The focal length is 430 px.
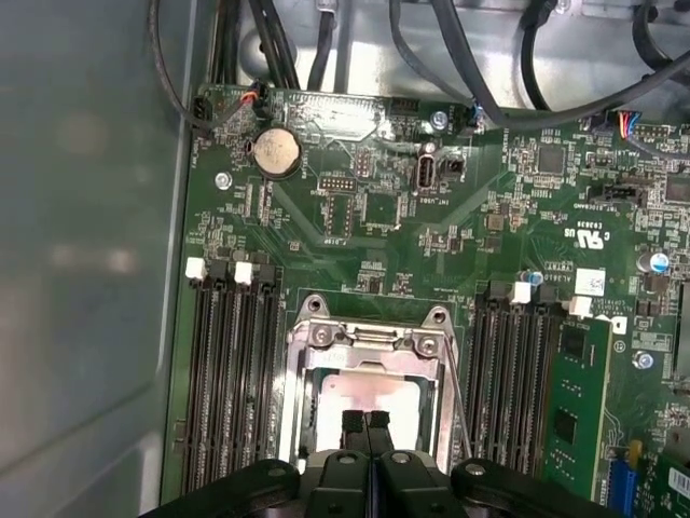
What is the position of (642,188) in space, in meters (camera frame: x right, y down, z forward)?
(0.134, -0.034, 0.190)

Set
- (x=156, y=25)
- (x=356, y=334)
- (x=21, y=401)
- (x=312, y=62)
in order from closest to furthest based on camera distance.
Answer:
(x=21, y=401)
(x=156, y=25)
(x=356, y=334)
(x=312, y=62)

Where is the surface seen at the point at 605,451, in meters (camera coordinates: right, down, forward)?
(0.118, 0.084, 0.190)

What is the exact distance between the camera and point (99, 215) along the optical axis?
0.133 m

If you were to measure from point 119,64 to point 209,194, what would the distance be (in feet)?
0.223

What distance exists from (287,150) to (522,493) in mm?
151

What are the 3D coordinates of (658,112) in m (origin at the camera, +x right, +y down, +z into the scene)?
(0.150, -0.072, 0.201)

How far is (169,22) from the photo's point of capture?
16.6 cm

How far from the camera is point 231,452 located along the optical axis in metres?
0.191

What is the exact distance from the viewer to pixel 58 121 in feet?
0.356

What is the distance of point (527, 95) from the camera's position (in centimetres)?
20.3

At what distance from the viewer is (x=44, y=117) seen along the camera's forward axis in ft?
0.336

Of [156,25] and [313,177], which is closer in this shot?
[156,25]

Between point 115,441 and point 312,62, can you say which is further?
point 312,62

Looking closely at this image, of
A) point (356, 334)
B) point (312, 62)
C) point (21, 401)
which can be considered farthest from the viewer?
point (312, 62)

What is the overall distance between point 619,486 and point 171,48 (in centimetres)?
26.4

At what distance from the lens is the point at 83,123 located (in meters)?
0.119

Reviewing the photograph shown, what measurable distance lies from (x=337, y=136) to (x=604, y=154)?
0.120 metres

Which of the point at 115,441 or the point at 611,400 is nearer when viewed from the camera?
the point at 115,441

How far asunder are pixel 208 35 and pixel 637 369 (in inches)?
9.92

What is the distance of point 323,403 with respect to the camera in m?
0.185

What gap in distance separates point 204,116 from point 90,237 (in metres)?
0.082

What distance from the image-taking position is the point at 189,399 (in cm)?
19.1
